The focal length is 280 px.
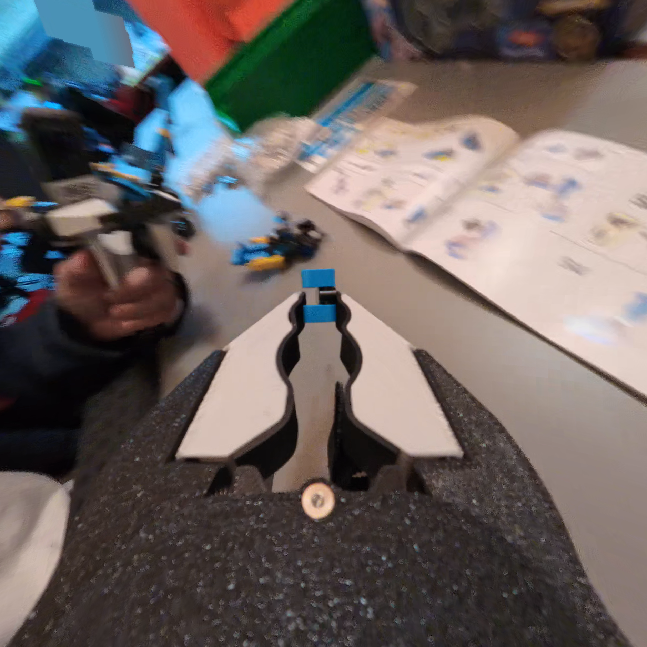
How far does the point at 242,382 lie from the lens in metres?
0.082

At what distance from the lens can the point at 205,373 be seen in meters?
0.085

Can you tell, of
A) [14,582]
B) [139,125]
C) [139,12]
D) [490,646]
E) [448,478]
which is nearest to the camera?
[490,646]

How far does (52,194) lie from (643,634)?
1.475ft

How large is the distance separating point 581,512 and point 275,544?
0.478 ft

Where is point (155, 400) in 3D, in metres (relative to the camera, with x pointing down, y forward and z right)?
(0.079, 0.282, -0.171)

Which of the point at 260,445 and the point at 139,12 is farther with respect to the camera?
the point at 139,12

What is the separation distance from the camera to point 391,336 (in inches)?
3.97

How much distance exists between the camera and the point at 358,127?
370 millimetres

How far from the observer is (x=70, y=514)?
0.238m

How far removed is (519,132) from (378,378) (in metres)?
0.279

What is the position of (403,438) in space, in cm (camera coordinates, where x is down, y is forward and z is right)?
(2.8, 6.7, 1.9)

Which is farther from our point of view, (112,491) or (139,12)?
(139,12)

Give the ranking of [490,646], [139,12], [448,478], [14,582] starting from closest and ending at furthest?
1. [490,646]
2. [448,478]
3. [14,582]
4. [139,12]

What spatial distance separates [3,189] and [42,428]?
0.979 m

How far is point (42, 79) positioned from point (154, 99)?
3.189m

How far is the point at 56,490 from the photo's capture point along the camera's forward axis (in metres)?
0.308

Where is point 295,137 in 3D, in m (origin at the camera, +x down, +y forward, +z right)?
(-0.246, 0.368, -0.037)

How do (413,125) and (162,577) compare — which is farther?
(413,125)

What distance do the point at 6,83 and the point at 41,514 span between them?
6455 mm

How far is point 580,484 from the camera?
12.3cm

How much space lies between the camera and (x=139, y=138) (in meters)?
1.266

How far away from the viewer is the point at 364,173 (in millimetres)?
305
